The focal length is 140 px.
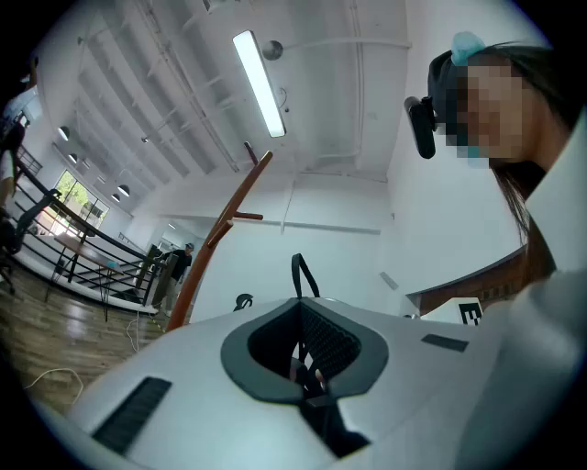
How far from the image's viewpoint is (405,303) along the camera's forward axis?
102.6 centimetres

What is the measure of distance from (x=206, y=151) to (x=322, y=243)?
3244 millimetres

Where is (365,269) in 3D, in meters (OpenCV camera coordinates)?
(0.802, 0.397, 1.416)

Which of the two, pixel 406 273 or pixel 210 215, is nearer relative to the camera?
pixel 406 273

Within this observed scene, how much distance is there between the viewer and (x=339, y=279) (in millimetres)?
1418

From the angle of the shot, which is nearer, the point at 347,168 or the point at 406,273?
the point at 406,273

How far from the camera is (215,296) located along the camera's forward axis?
4.987 feet

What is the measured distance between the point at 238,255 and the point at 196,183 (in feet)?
9.212

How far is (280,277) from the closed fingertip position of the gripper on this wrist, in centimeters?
150.7

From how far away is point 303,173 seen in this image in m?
2.339

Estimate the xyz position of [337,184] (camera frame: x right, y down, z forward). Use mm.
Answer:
(680, -766, 2045)

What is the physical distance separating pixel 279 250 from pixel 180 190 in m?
3.649

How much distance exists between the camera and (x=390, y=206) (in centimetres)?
169.1

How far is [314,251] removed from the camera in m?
1.632

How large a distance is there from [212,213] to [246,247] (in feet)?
3.899

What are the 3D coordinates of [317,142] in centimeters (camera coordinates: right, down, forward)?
(38.9, -146.4, 197.0)

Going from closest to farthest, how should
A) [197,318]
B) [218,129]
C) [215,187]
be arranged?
[197,318] → [218,129] → [215,187]

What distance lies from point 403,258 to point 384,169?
1.441 m

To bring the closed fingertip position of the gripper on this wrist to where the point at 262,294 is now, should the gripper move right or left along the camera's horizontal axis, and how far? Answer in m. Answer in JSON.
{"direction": "left", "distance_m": 0.354}

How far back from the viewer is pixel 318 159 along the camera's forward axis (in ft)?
7.288

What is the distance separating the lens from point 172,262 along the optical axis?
2008 millimetres

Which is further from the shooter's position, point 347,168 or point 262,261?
point 347,168

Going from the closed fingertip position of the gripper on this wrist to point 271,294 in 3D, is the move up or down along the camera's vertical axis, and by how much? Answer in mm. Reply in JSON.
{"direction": "down", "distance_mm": 618}

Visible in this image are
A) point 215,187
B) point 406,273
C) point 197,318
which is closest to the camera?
point 406,273

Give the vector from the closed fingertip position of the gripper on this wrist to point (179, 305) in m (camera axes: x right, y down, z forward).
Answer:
(-0.239, 0.091, 0.104)

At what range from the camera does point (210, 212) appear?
240.8 centimetres

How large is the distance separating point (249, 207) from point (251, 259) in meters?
0.939
